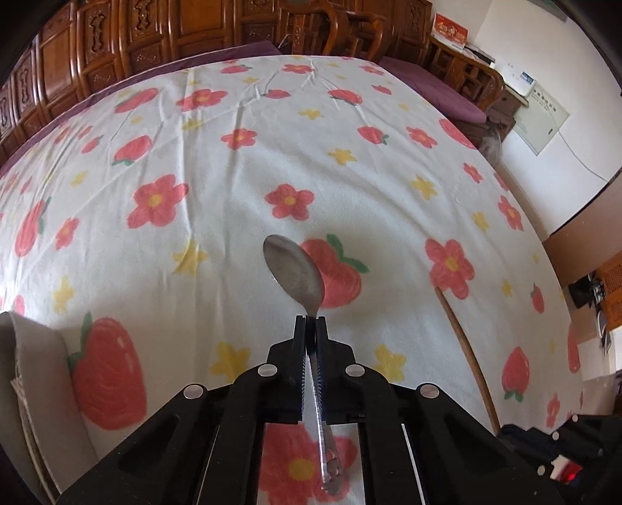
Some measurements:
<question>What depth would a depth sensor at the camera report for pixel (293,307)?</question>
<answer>Pixel (293,307) sits about 14.0cm away.</answer>
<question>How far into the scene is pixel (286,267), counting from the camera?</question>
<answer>Somewhere near 14.9cm.</answer>
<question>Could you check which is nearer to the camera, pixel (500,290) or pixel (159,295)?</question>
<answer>Pixel (159,295) is the nearer one.</answer>
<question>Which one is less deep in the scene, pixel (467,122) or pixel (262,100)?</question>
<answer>The closer one is pixel (262,100).</answer>
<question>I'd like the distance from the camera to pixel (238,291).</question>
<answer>Close to 14.0cm.</answer>
